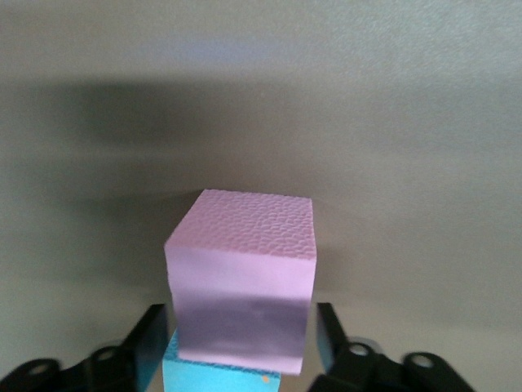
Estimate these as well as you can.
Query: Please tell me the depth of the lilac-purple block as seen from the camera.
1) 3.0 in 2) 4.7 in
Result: 2) 4.7 in
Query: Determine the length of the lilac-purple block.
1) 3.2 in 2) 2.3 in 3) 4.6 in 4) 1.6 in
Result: 1) 3.2 in
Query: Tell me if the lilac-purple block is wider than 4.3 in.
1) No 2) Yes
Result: 1) No
